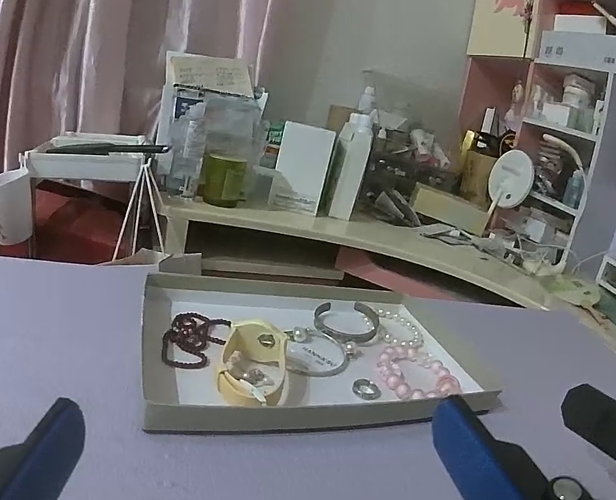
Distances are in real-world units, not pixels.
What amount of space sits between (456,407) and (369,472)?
0.18 m

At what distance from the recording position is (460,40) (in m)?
1.25

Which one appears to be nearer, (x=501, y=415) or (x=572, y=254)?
(x=501, y=415)

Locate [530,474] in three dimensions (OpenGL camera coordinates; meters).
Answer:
(0.049, -0.046, -0.072)

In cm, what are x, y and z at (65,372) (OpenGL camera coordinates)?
(-17.6, -8.8, -26.4)

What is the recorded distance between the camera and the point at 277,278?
86.2cm

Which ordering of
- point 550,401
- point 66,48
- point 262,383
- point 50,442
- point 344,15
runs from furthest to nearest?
1. point 344,15
2. point 66,48
3. point 550,401
4. point 262,383
5. point 50,442

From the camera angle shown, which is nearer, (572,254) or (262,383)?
(262,383)

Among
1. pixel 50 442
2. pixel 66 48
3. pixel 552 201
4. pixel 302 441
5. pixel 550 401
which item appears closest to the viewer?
pixel 50 442

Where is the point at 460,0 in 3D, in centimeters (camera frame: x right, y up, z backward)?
(53.6, 85.2, -120.0)

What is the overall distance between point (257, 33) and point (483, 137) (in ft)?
2.44

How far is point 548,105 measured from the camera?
102.7cm

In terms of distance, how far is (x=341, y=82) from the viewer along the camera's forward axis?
1175 mm

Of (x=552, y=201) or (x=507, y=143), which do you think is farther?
(x=507, y=143)

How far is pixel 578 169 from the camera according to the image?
0.94m

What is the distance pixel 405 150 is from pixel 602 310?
68.4cm

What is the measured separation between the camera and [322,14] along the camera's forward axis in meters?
1.08

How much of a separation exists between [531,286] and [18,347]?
3.054ft

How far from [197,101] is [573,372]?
836 mm

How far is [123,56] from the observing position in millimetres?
891

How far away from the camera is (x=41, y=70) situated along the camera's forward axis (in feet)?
2.74

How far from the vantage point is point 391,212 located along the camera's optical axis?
106.0 centimetres

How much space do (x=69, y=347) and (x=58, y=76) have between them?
35.05 inches
